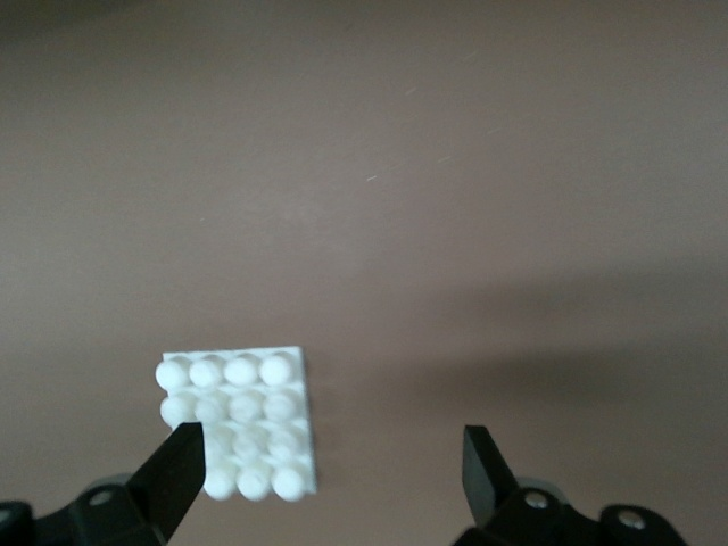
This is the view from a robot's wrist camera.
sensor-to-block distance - 364 mm.
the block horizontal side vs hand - Left.
